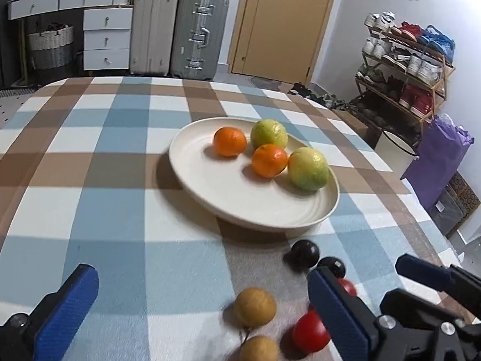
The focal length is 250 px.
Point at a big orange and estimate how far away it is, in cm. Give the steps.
Position in the image: (267, 161)
Opposite edges: (253, 153), (284, 168)
Size in pixels = √((284 − 253)² + (168 − 153)²) = 34 px
Real size ≈ 4.3 cm
Depth = focal length × real size ÷ size in pixels = 250 × 4.3 ÷ 34 = 31.6 cm
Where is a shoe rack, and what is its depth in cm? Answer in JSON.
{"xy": [393, 39], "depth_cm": 126.1}
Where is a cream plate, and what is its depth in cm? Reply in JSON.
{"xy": [249, 200], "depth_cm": 29.4}
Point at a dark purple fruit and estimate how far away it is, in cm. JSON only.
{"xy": [338, 263], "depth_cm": 21.3}
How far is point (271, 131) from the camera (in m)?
0.34
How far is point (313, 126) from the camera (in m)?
0.52
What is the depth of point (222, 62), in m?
2.66
